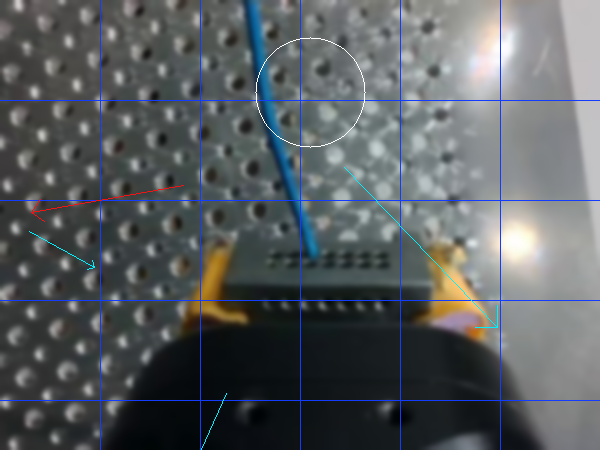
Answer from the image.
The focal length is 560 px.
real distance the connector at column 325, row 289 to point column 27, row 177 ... 214 millimeters
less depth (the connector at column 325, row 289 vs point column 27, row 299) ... the connector at column 325, row 289
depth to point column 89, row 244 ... 276 millimeters
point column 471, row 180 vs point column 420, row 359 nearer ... point column 420, row 359
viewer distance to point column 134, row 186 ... 272 millimeters
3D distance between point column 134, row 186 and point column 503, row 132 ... 182 millimeters
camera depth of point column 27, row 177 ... 279 millimeters
